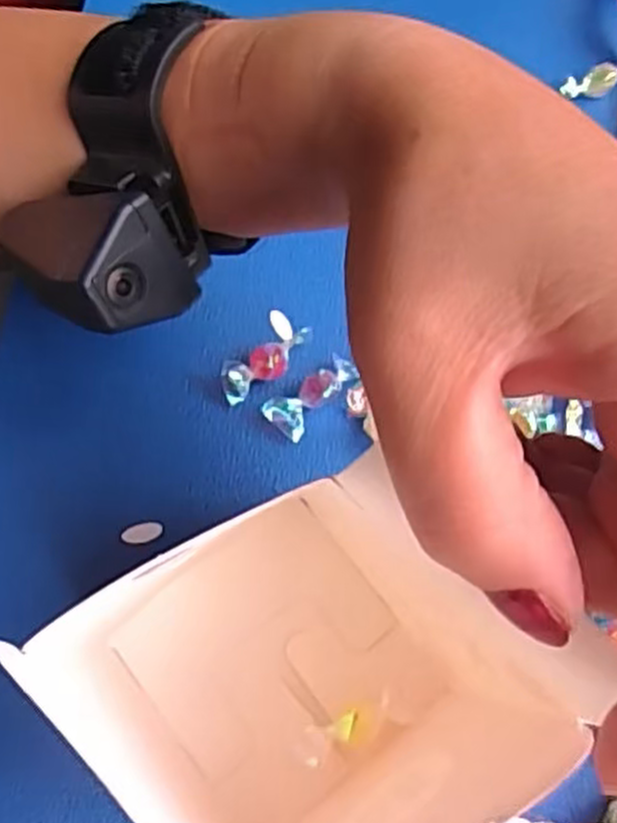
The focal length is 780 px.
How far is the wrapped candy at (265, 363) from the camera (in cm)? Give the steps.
Edges: (221, 387), (310, 337)
True span ≈ 3.8 cm
Apparent span = √((310 - 221)² + (387 - 337)²) = 102 px
Distance = focal length · true span / apparent span = 780 · 3.8 / 102 = 29.1 cm
